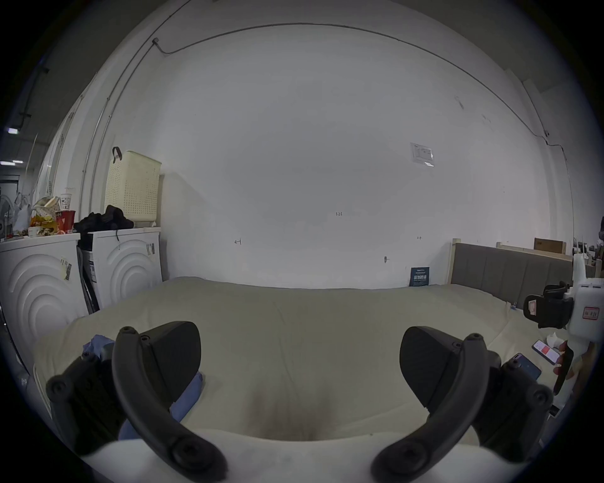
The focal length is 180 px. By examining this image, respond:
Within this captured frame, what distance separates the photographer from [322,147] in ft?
3.46

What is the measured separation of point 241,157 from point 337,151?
2.091 feet

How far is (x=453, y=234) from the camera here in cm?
108.2

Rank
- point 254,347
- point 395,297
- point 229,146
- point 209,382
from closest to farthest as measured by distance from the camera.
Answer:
point 209,382, point 254,347, point 395,297, point 229,146

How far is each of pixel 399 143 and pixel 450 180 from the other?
1.741 ft

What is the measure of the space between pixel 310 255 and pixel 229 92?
1.45m

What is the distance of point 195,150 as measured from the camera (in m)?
1.07

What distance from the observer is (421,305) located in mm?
745

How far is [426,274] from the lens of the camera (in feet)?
3.65

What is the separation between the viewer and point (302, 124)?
1044 mm

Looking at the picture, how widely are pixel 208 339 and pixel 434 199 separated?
5.097 feet

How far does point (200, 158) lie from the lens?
1.07 metres

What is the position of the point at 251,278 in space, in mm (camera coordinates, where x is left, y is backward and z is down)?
(332, -1131, 238)

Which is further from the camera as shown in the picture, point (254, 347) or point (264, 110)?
point (264, 110)

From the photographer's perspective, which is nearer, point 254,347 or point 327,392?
point 327,392

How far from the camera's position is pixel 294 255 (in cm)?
111.4

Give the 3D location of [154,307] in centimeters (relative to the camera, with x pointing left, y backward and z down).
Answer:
(65.6, -58.2, 28.9)

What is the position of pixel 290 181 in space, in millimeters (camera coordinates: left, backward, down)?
(72, -1079, -382)

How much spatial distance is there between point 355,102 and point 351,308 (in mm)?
1376

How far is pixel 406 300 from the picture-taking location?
0.83 meters

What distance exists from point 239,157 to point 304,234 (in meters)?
0.69

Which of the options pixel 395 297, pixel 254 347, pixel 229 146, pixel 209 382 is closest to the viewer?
pixel 209 382

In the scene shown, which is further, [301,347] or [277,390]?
[301,347]
